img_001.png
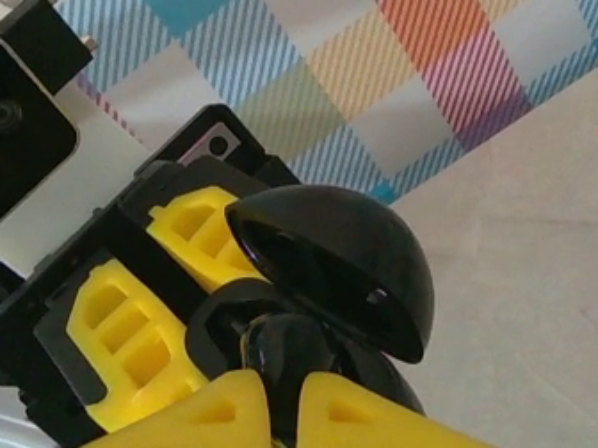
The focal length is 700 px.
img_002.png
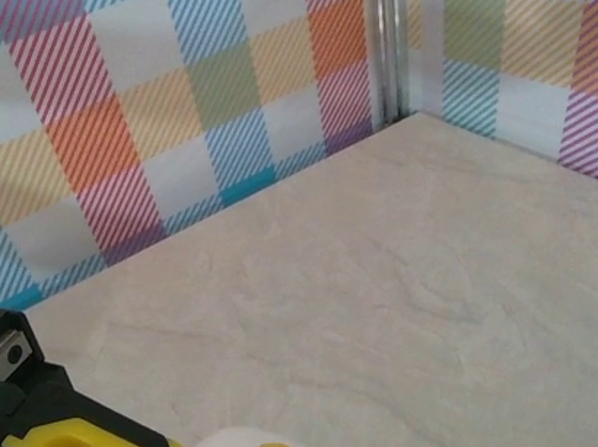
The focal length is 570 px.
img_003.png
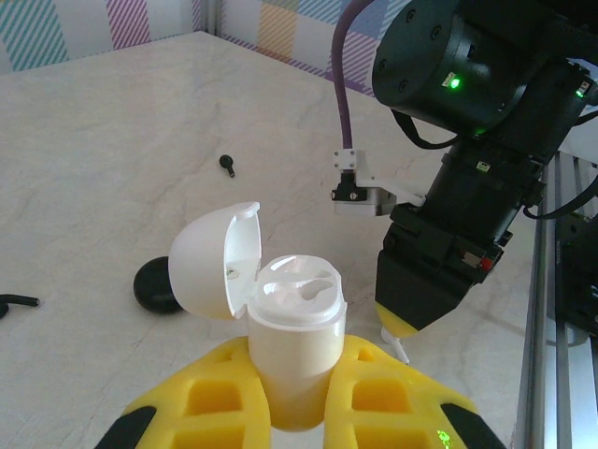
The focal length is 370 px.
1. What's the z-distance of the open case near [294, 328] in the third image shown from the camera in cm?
about 6.8cm
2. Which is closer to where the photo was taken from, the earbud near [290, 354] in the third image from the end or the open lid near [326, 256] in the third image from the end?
the earbud
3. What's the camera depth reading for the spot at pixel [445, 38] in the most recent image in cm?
about 16.3cm
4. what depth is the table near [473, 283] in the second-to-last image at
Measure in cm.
about 54.0cm
